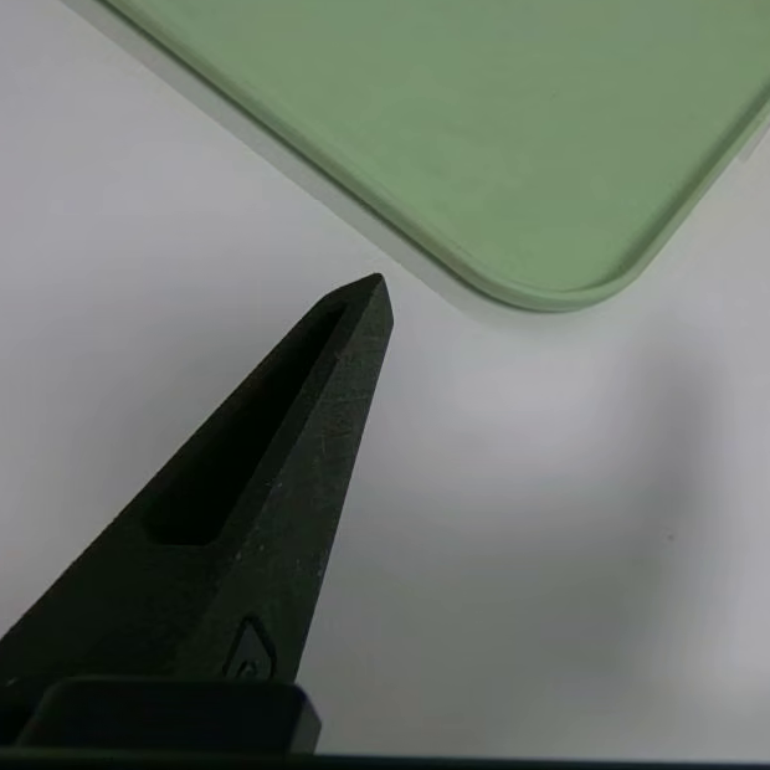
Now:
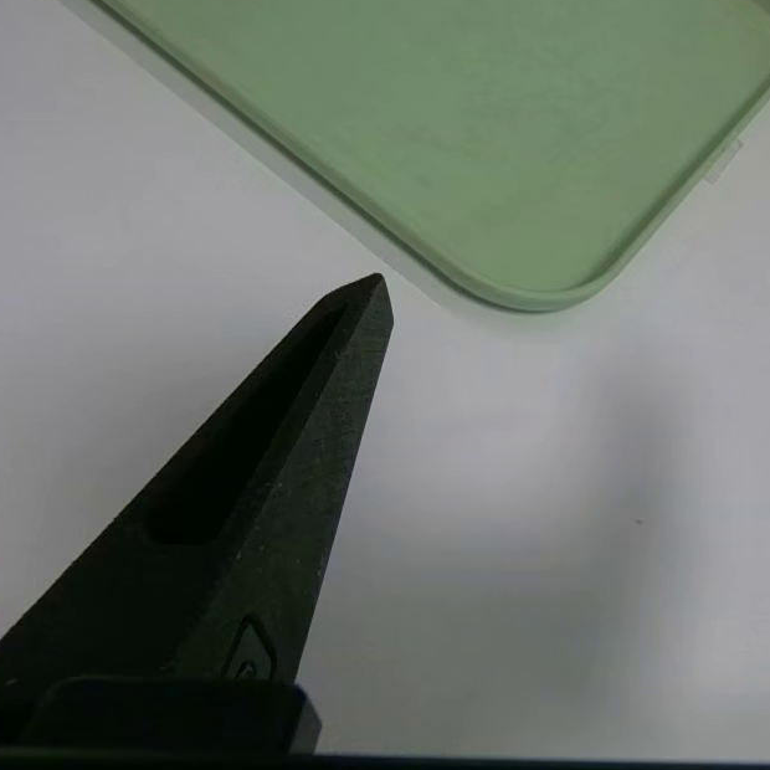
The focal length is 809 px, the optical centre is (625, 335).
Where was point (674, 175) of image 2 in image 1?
[704, 154]
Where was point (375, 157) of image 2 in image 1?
[382, 144]
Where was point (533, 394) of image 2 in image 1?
[556, 400]
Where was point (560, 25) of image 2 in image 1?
out of view
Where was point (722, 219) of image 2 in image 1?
[755, 200]
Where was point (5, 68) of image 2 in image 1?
out of view
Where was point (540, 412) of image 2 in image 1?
[564, 420]
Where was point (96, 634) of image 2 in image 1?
on the gripper
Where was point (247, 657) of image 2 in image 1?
on the gripper
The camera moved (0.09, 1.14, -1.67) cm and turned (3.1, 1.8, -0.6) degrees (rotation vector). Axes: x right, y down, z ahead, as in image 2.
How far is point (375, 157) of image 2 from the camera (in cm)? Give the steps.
In image 1: (382, 144)
Lens distortion: small
With the camera's turn undone = (382, 144) rotated by (-3.1, -1.8, 0.6) degrees = (359, 185)
Parallax in y = 185 - 157 = 28 px
Pixels from centre = 185 - 335 = -150 px
Depth = (focal length · move down - pixels from centre · move ahead) / parallax = (809 · 1.14 - (-150) · (-1.67)) / 28 = (922.26 - 250.5) / 28 = 671.76 / 28 = 24.0 cm
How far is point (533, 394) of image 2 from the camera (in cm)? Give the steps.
In image 1: (556, 400)
Lens distortion: small
With the camera's turn undone = (556, 400) rotated by (-3.1, -1.8, 0.6) degrees = (529, 444)
Parallax in y = 444 - 394 = 50 px
Pixels from centre = 444 - 335 = 109 px
Depth = (focal length · move down - pixels from centre · move ahead) / parallax = (809 · 1.14 - 109 · (-1.67)) / 50 = (922.26 - (-182.03)) / 50 = 1104.29 / 50 = 22.1 cm
